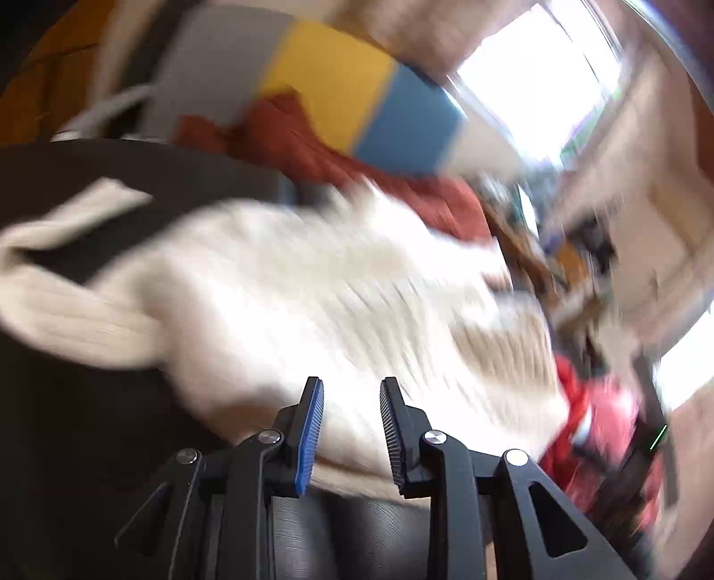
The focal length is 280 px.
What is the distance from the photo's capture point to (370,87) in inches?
28.19

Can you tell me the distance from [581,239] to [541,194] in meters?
1.09

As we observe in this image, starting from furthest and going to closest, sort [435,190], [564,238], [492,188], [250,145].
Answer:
[564,238] → [492,188] → [435,190] → [250,145]

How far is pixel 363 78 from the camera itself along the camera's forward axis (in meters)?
0.69

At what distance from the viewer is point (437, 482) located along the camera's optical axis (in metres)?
0.06

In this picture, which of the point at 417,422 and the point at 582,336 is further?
the point at 582,336

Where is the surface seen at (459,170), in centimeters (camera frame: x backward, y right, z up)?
(-130.4, 59.8, 77.2)

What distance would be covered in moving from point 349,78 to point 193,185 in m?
0.75

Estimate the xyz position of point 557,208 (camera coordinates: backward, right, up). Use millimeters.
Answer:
(-1237, 1243, 608)

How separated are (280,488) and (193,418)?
0.13 m

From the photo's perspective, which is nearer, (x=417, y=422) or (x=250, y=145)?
(x=417, y=422)

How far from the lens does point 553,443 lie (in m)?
0.35

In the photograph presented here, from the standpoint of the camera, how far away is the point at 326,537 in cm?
15.0

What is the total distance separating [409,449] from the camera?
7.6 cm

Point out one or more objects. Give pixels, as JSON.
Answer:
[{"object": "ribbed sleeve", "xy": [67, 312]}, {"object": "cream knit", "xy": [313, 290]}]

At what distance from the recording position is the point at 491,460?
0.07 meters

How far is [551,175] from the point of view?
1.15m

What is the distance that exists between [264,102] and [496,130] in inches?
49.91
